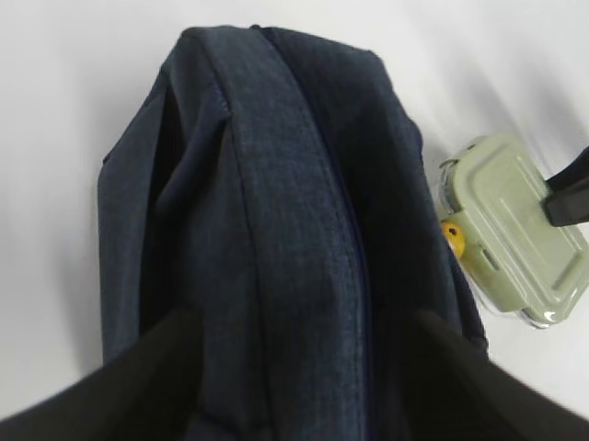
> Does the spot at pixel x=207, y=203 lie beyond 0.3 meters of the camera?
no
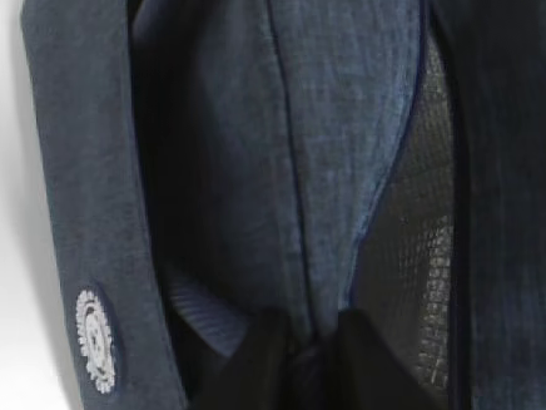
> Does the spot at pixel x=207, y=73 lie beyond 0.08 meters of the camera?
yes
